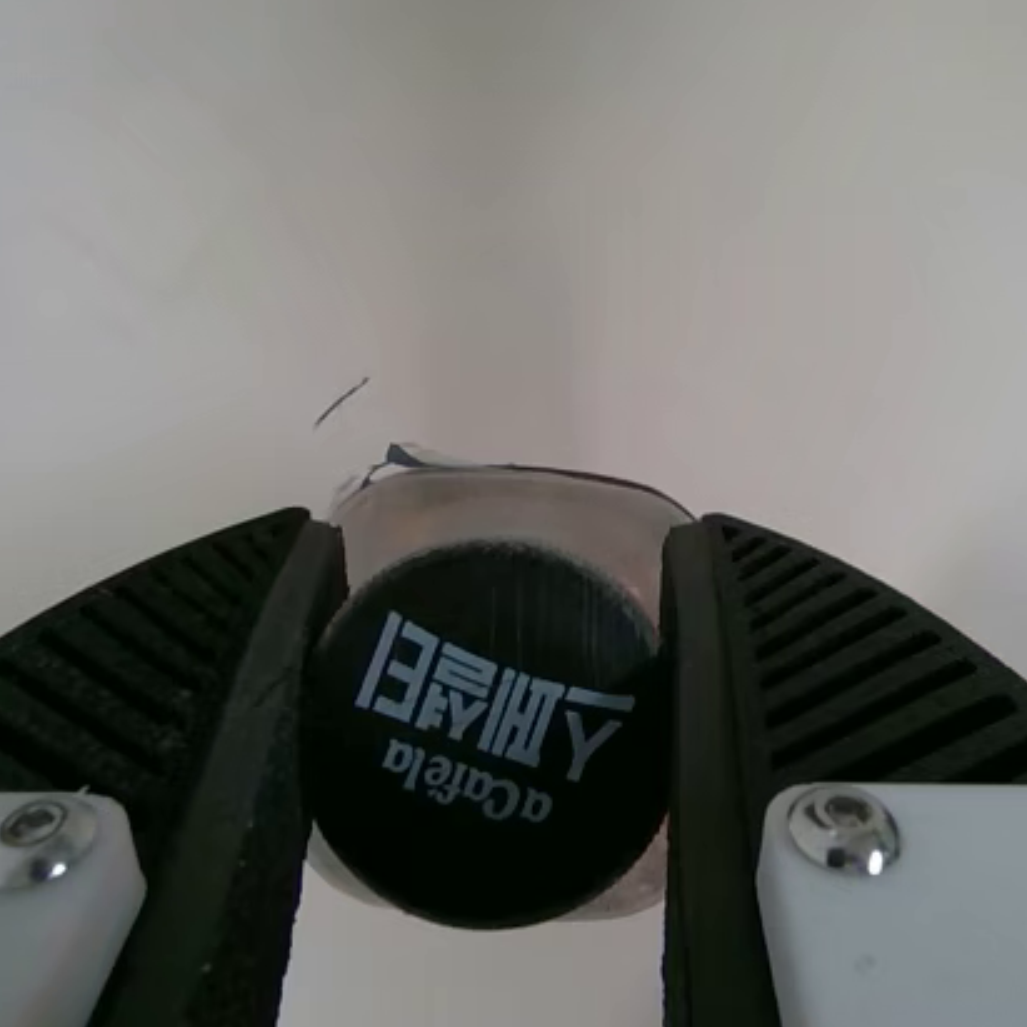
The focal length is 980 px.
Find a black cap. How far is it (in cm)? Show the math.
Position in the image: (486, 690)
Endpoints: (486, 543), (486, 925)
Span in the image = 925 - 543 = 382 px
Real span ≈ 4.0 cm
Distance from the camera = focal length · real span / span in the image = 980 · 4.0 / 382 = 10.3 cm
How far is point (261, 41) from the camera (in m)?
0.334
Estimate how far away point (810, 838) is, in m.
0.067
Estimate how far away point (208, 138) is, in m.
0.328
